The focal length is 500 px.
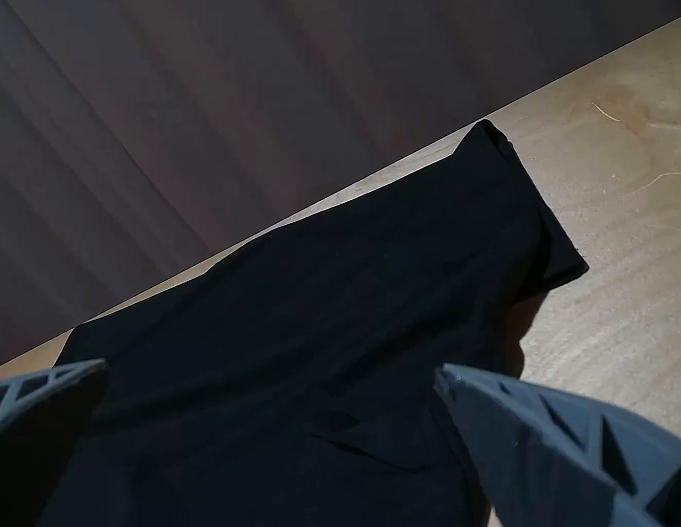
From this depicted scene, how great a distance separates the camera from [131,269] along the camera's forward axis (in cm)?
124.1

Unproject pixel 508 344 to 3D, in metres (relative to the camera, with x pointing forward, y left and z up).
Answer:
(0.229, -0.075, -0.036)

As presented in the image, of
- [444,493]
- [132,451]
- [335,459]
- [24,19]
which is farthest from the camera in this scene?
[24,19]

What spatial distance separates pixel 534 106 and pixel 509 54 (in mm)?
585

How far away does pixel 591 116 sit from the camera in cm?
32.2

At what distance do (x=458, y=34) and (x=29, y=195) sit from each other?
3.438 feet

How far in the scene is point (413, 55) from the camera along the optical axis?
893mm

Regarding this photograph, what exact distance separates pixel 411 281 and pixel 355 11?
28.90 inches

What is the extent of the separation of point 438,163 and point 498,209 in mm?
91

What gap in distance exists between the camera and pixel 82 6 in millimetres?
868

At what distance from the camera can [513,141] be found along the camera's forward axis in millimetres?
353

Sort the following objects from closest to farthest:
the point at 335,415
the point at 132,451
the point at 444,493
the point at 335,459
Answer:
the point at 444,493, the point at 335,459, the point at 335,415, the point at 132,451

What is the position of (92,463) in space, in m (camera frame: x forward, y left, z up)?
(0.326, 0.170, -0.143)

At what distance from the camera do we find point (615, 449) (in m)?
0.077

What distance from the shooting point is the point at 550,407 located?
8.8 centimetres

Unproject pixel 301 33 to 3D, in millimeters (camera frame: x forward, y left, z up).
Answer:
(887, 65, 425)

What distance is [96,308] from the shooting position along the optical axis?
134.2cm

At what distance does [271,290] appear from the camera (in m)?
0.362

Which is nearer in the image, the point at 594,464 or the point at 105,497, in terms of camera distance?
the point at 594,464

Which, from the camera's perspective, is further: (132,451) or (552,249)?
(132,451)

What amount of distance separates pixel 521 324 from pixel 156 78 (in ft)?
3.081

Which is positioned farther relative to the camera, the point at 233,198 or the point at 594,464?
the point at 233,198

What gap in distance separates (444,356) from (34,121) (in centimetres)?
112.5
